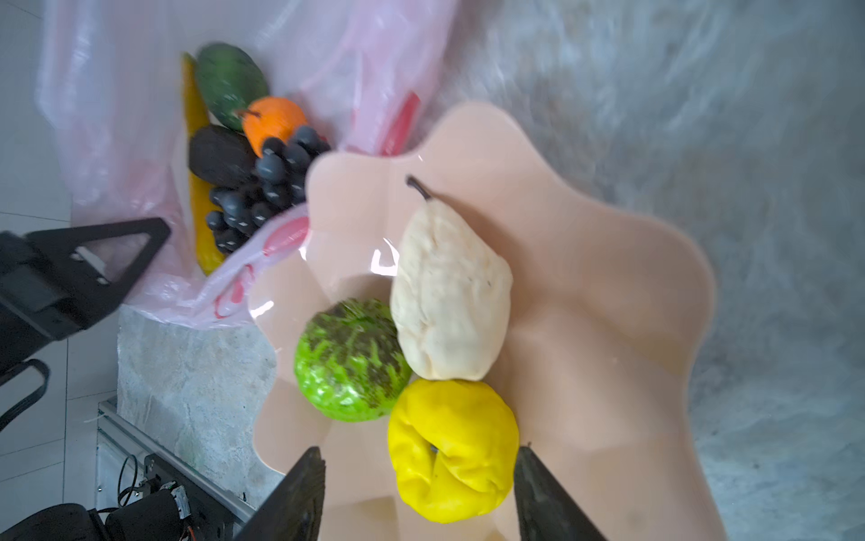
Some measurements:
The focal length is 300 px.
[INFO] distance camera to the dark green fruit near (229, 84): 27.0 cm.
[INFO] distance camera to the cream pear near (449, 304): 14.3 cm.
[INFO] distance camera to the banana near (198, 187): 30.9 cm.
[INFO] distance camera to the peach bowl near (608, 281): 13.3 cm.
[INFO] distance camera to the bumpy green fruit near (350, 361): 16.5 cm.
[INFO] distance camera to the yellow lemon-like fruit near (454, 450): 14.2 cm.
